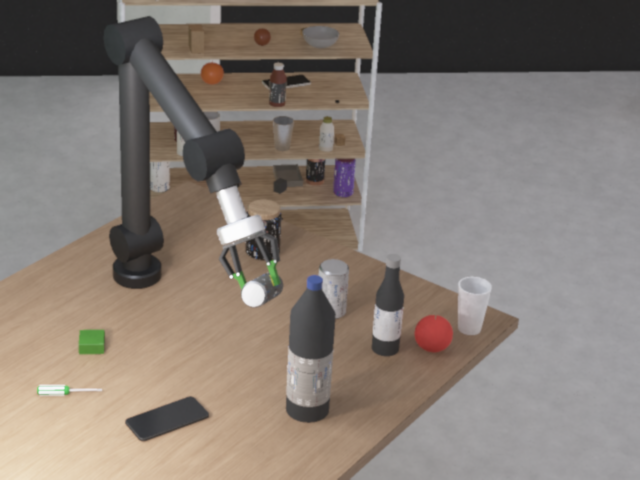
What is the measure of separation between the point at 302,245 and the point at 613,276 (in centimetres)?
176.0

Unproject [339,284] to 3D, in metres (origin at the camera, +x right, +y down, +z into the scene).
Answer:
(0.043, 0.098, 2.932)

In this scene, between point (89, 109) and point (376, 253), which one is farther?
point (89, 109)

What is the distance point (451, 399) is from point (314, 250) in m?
0.977

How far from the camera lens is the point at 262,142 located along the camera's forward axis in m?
4.573

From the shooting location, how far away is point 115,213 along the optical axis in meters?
4.844

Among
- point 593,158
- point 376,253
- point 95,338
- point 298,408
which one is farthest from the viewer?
point 593,158

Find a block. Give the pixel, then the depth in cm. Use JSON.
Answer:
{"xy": [91, 342], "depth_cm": 281.3}

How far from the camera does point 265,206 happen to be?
314.9 centimetres

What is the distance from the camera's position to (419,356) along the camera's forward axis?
287.7 centimetres

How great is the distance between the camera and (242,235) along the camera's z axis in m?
2.644

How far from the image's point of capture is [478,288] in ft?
9.701

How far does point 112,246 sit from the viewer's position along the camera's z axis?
3.040m

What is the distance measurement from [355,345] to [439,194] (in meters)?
2.263

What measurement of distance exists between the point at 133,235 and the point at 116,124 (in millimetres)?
2553

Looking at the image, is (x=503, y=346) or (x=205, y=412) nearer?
(x=205, y=412)

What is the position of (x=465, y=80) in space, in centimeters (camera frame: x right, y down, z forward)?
(65.6, -71.9, 603.0)

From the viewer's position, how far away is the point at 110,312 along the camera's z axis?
2960 millimetres
